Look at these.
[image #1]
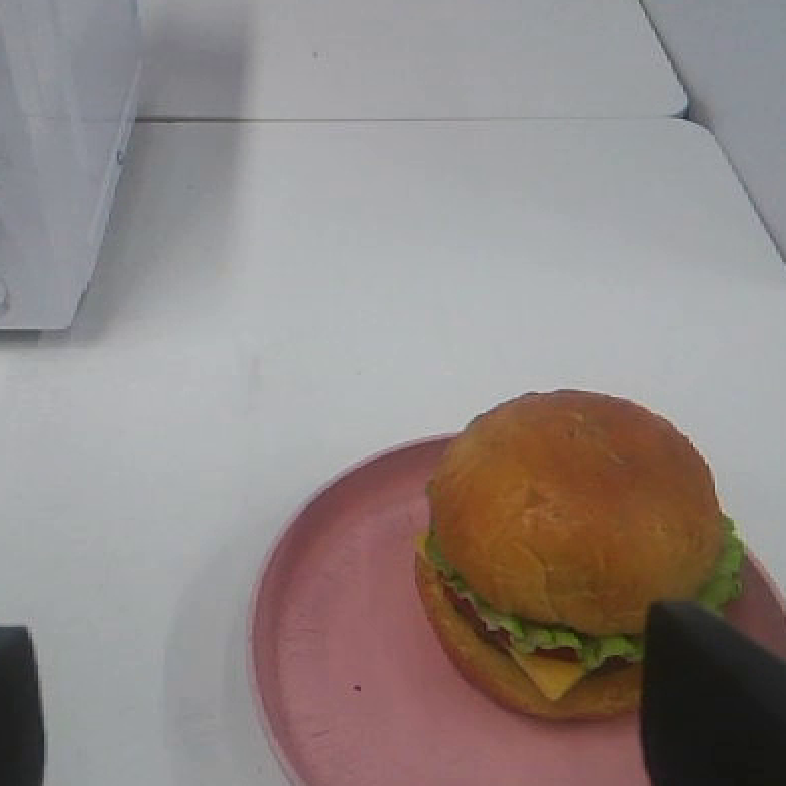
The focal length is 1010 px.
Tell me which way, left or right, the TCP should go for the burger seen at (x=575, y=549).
Right.
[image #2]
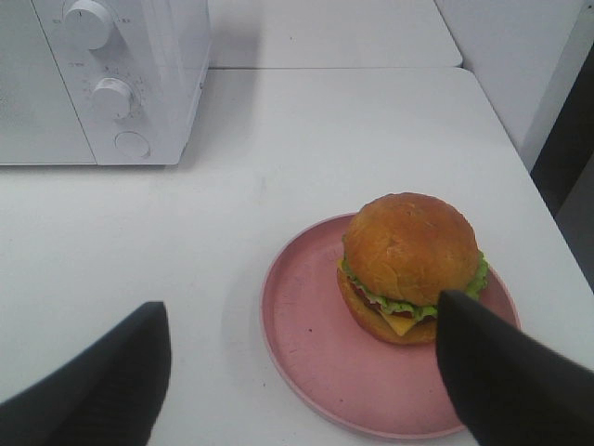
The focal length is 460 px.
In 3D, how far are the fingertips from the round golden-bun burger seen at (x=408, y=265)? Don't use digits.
Two hundred thirty millimetres.
